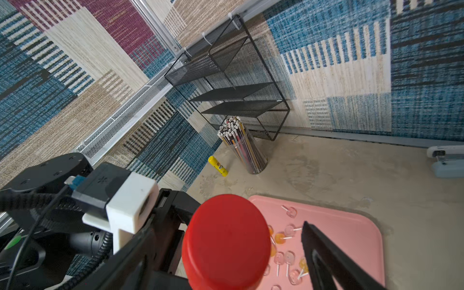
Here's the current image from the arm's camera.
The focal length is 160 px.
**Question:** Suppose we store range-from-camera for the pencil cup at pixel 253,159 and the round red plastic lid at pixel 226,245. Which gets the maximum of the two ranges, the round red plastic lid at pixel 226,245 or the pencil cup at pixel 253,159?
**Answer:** the pencil cup

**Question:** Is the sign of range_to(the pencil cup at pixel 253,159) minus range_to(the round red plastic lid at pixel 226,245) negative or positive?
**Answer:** positive

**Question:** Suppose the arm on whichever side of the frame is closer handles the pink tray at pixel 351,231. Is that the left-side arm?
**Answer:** no

